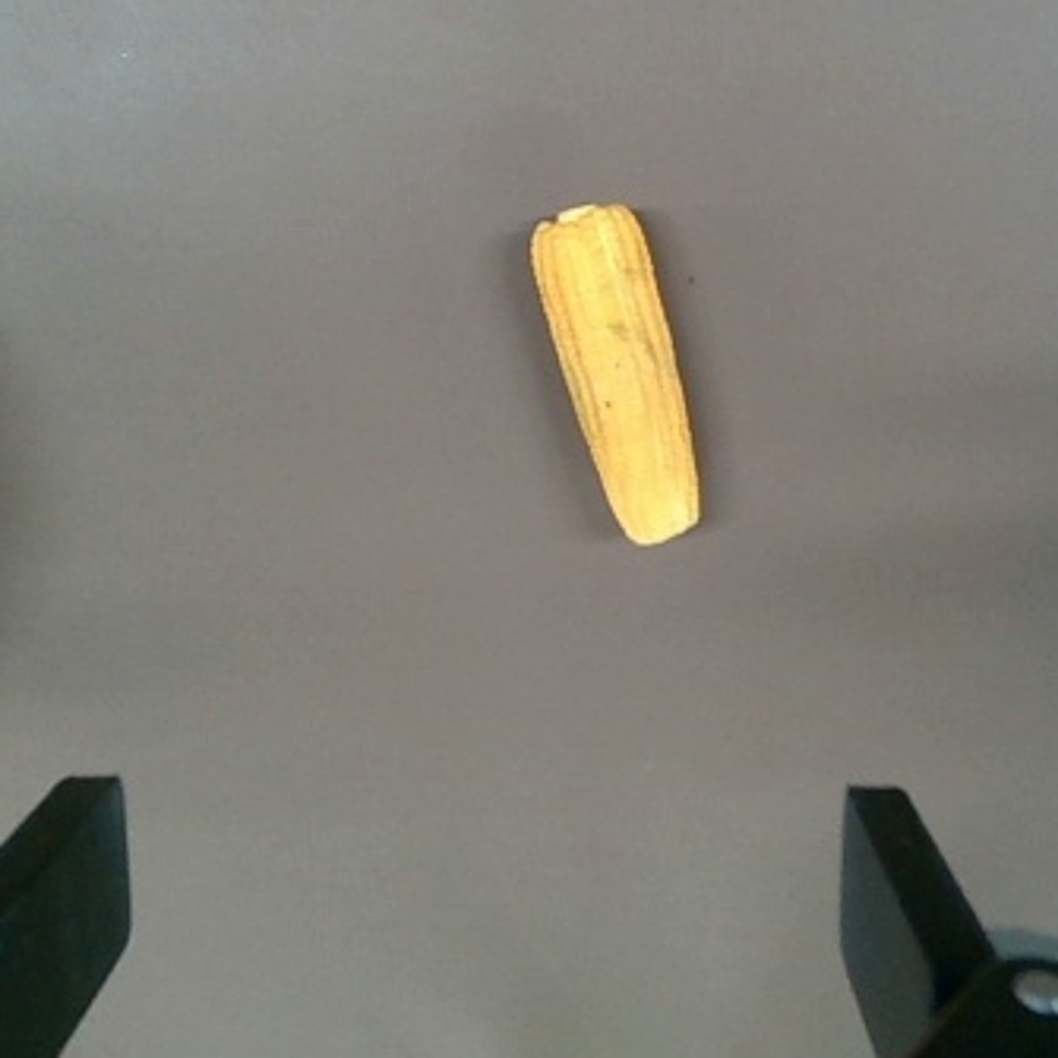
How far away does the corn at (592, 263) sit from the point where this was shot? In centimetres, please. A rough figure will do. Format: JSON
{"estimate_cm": 53}
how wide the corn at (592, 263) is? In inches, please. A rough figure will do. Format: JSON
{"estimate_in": 2}
